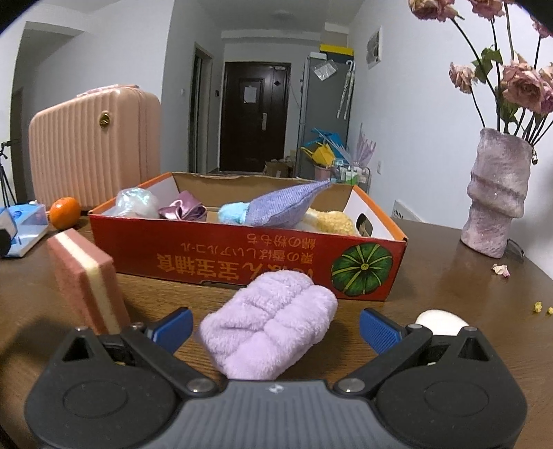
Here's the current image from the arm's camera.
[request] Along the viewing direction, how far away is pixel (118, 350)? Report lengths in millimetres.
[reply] 74 mm
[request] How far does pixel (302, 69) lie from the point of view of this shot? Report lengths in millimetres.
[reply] 3664 mm
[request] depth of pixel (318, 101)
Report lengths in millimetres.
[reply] 2471 mm
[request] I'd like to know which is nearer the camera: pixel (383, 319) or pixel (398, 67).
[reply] pixel (383, 319)
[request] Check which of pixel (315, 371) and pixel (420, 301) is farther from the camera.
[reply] pixel (420, 301)
